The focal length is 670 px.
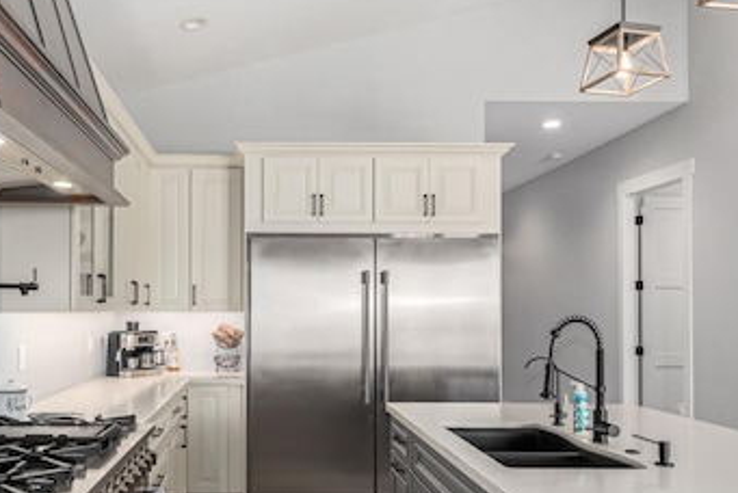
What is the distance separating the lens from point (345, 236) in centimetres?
441

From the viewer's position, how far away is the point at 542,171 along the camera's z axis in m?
7.59

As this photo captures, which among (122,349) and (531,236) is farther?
(531,236)

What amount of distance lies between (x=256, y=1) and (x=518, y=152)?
3.49 meters

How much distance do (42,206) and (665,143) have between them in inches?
186

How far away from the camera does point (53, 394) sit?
3232 millimetres

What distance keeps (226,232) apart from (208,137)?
0.83m

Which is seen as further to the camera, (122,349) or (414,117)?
(414,117)

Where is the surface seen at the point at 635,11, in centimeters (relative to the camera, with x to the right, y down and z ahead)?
(193, -172, 550)

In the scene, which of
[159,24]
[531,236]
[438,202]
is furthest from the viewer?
[531,236]

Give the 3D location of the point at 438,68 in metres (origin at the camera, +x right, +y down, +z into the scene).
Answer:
(0.48, -1.31, 5.25)

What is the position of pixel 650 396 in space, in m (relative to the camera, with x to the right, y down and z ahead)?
(2.34, 1.29, 5.95)

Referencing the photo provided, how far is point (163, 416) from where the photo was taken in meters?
3.08

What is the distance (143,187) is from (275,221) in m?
0.89

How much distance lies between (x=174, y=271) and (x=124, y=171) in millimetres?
1087

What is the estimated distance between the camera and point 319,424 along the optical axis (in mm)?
4257

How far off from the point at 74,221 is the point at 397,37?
10.8 feet

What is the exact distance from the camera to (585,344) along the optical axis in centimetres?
681

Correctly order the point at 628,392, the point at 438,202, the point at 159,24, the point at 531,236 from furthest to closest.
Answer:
the point at 531,236 → the point at 628,392 → the point at 438,202 → the point at 159,24

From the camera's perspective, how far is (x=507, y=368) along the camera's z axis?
8.07 meters

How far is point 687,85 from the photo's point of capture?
17.6 ft

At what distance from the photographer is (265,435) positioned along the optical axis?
4207mm
